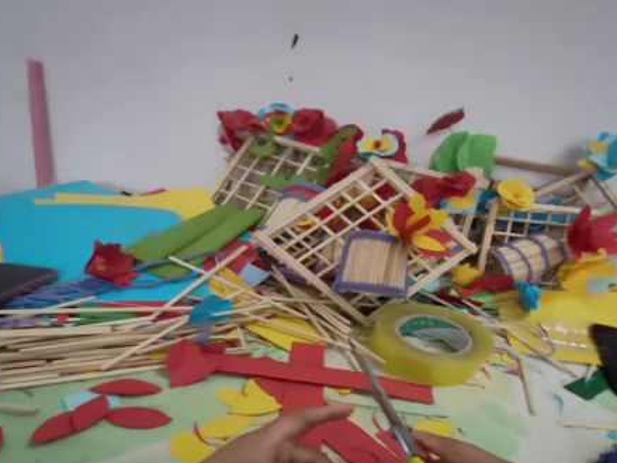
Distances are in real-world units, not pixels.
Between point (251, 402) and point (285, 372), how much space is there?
0.178 ft

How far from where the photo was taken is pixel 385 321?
17.41 inches

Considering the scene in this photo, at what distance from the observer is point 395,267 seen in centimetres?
47.6

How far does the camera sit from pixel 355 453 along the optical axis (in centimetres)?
29.1

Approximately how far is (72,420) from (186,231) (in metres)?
0.363

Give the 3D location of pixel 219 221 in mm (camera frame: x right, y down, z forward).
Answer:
(-123, -15, 655)

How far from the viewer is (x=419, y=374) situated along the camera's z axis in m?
0.406

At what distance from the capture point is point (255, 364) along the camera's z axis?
398 mm

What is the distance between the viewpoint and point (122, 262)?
0.484m

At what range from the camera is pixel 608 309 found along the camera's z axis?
22.23 inches

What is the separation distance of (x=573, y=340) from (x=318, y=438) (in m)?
0.382

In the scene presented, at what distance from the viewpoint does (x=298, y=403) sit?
34.9 cm

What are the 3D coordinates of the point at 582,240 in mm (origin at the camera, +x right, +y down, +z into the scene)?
(355, 14, 572)

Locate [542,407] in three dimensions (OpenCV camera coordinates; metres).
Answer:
(0.230, 0.221, 0.376)

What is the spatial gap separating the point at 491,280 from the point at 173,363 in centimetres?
45.4

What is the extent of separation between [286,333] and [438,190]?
335 millimetres

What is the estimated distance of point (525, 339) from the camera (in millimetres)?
502
